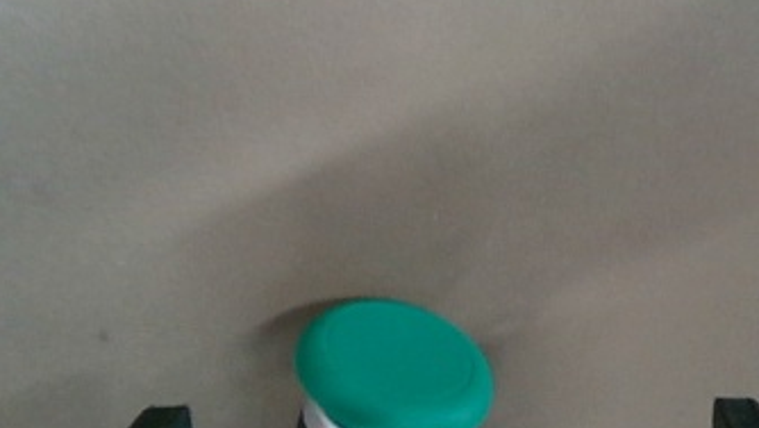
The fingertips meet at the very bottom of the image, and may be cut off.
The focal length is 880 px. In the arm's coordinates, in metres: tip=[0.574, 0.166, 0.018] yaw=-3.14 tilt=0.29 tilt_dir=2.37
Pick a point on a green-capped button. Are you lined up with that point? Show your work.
Green-capped button: at (387, 376)
Going straight down, the gripper lands at: (458, 422)
Offset right in the image ≈ -0.012 m
Offset up in the image ≈ 0.008 m
Image right, in the arm's axes = (cos(yaw), sin(yaw)) = (cos(-3.14), sin(-3.14)) = (-1.000, -0.002)
Image up, in the arm's axes = (-sin(yaw), cos(yaw)) = (0.002, -1.000)
Move = offset right · image right + offset up · image up = -0.012 · (-1.000, -0.002) + 0.008 · (0.002, -1.000) = (0.012, -0.008) m
New position = tip + move = (0.574, 0.166) + (0.012, -0.008) = (0.586, 0.158) m
Distance to move = √(0.012² + (-0.008)²) = 0.014 m
Lined up (within 0.02 m)? 0.014 < 0.02, so yes
